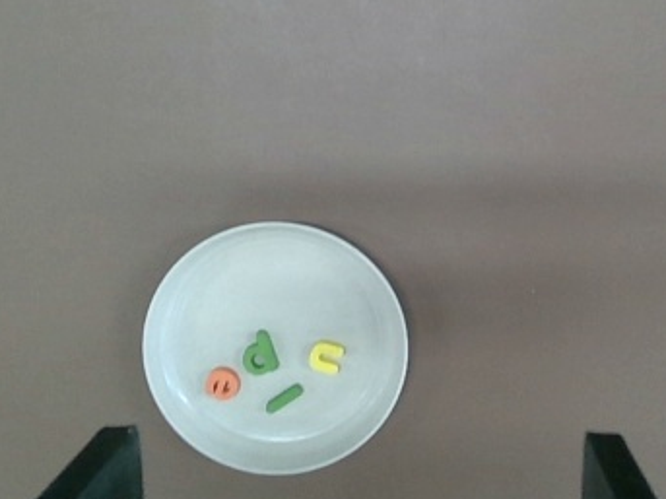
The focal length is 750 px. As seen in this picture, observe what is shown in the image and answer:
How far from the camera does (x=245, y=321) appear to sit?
602 mm

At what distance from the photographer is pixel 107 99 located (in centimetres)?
57.8

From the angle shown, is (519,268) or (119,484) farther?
(519,268)

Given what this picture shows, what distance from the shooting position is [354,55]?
55.5 centimetres

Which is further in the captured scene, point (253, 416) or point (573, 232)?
point (253, 416)

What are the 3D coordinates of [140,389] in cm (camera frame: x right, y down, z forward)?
(-14.9, 10.8, 62.6)

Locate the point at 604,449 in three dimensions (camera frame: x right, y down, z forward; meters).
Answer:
(0.050, 0.037, 0.137)

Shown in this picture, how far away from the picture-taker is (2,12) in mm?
569

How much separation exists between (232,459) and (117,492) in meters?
0.477

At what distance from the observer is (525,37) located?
21.30 inches

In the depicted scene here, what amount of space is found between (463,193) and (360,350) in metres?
0.147

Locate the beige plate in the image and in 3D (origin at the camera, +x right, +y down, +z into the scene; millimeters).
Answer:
(230, 286), at (-77, 27, 596)

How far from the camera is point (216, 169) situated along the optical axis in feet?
1.912

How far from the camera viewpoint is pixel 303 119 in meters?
0.569

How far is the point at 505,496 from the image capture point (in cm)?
62.0

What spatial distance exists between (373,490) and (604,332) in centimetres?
22.5

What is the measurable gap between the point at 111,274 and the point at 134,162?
0.090 m

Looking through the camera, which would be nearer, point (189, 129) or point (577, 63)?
point (577, 63)
